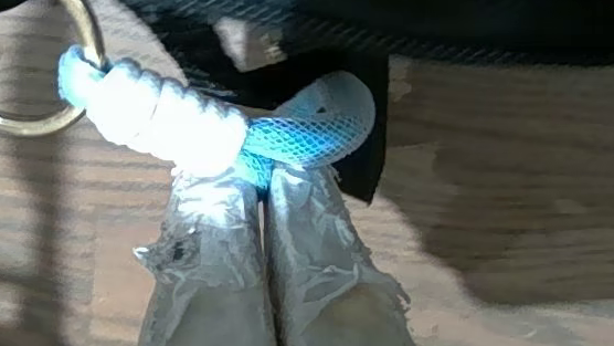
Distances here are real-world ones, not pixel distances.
distance pixel (578, 220) to pixel (610, 189) - 1.6 centimeters
pixel (610, 189) depth - 29.0 centimeters
distance camera to pixel (504, 169) - 28.7 centimeters
pixel (571, 223) depth (from camera) - 29.7 centimeters
direct distance pixel (67, 271)–pixel (571, 223) - 21.5 centimeters
